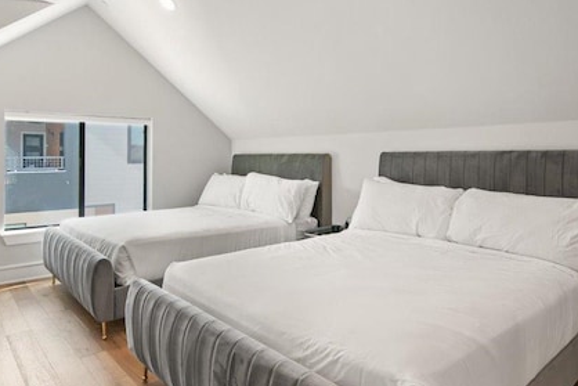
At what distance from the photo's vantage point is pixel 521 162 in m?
2.85

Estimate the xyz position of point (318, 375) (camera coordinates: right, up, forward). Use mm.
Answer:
(84, -547, 1347)

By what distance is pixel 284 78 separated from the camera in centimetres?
351

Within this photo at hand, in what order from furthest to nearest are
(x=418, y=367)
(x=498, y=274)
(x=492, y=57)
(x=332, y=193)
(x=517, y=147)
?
(x=332, y=193) > (x=517, y=147) > (x=492, y=57) > (x=498, y=274) > (x=418, y=367)

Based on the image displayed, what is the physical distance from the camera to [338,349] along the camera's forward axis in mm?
1405

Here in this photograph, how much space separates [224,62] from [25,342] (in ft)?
8.48

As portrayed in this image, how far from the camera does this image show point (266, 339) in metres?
1.60

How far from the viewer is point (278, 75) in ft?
11.5

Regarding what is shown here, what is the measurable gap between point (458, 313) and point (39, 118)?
152 inches

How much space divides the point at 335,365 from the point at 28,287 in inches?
130

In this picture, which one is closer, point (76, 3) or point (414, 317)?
point (414, 317)

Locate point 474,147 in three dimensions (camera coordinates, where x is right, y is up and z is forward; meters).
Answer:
(1.35, 0.35, 3.20)

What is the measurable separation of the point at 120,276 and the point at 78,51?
2422 millimetres

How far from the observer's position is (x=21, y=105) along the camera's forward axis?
11.9ft

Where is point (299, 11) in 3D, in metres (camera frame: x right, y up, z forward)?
(0.06, 1.20, 2.72)

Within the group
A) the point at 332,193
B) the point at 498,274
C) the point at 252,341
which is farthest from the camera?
the point at 332,193

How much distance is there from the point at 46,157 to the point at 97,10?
5.07 feet

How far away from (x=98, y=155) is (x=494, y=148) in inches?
146

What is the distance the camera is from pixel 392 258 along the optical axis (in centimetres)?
248

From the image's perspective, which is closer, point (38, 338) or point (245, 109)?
point (38, 338)

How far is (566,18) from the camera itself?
2.12 meters

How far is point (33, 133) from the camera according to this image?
391 centimetres
